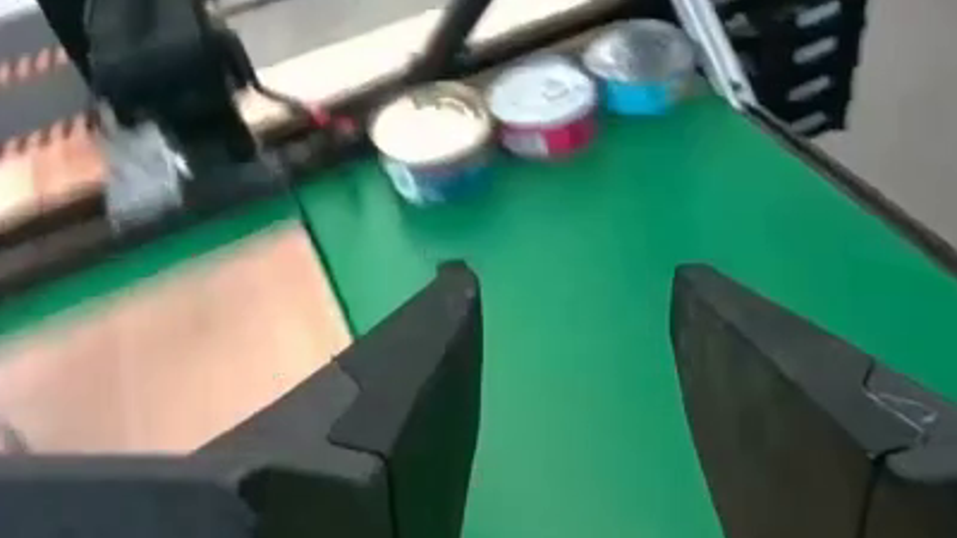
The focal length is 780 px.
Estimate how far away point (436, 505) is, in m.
0.074
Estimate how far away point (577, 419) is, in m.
0.400
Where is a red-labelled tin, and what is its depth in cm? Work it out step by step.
Location: (541, 94)
Edges: (489, 108), (594, 108)
Size in the image = 594 - 489 = 105 px
Actual size ~ 7.6 cm
Depth = focal length * actual size / size in the image = 780 * 7.6 / 105 = 56.5 cm
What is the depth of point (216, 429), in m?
0.256
